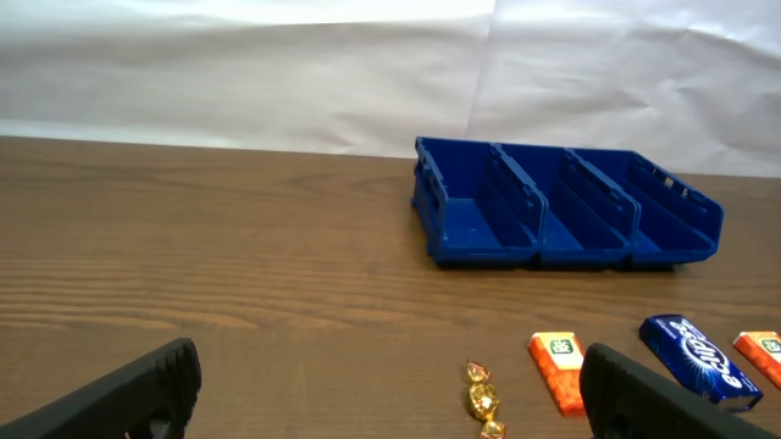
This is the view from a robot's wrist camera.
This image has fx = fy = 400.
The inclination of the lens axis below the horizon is 32°.
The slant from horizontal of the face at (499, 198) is 86°.
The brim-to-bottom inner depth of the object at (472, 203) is 8.0cm.
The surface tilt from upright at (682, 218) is 2°.
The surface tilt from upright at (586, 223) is 1°.
